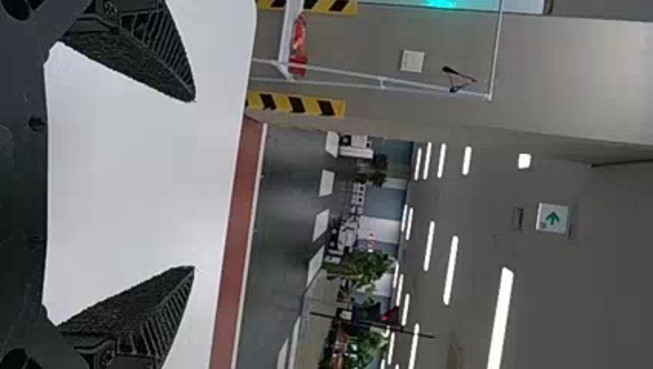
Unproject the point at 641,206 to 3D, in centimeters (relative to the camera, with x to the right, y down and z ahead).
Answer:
(195.6, 14.8, 205.4)

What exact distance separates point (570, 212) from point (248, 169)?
8.770 feet

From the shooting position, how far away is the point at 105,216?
30.7 cm

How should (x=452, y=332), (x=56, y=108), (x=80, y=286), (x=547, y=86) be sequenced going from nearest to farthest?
(x=56, y=108) < (x=80, y=286) < (x=547, y=86) < (x=452, y=332)

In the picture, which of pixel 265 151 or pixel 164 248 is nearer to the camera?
pixel 164 248

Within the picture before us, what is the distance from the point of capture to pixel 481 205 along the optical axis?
5034 millimetres

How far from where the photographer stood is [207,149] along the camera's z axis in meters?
0.467

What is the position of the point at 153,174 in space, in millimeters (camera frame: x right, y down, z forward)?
(-190, -9, 363)

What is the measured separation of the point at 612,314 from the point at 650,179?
35.69 inches

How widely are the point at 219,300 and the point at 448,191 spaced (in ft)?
19.082

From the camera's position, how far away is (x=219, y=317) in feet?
8.903

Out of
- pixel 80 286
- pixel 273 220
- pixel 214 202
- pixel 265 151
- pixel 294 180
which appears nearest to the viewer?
pixel 80 286

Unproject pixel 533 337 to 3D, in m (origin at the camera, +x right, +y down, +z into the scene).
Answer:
(1.901, 1.422, 3.032)

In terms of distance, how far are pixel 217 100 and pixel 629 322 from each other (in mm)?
2722

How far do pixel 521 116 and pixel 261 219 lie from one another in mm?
2476

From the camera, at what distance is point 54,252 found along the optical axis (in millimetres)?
261

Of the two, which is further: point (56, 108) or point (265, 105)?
point (265, 105)

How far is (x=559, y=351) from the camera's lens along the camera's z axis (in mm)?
2637

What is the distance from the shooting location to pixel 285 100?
2.093m

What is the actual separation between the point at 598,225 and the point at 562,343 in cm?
99.1

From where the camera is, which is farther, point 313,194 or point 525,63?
point 313,194

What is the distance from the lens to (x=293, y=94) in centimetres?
206.9

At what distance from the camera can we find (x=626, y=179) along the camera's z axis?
220.4 centimetres
